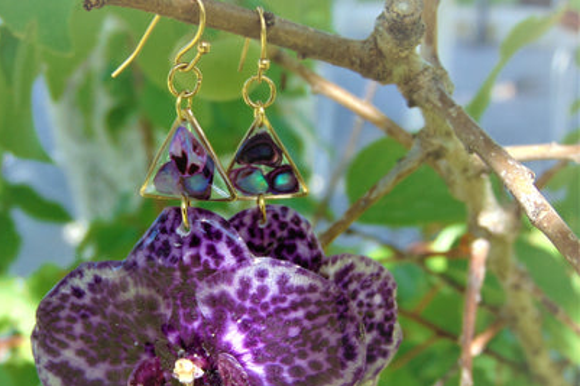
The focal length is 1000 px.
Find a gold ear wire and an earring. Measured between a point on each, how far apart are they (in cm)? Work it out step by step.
Gold ear wire: pixel (259, 71), depth ≈ 19.0 cm
Earring: pixel (263, 146), depth ≈ 18.6 cm
Gap across the image ≈ 1.5 cm
Depth gap = 19.0 − 18.6 = 0.4 cm
Straight-line distance = √(gap across the image² + depth gap²) = √(1.5² + 0.4²) = 1.6 cm
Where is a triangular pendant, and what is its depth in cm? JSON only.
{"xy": [187, 166], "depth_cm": 17.8}
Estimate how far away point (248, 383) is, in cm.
17.6
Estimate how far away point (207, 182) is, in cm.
17.9
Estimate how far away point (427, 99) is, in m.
0.190
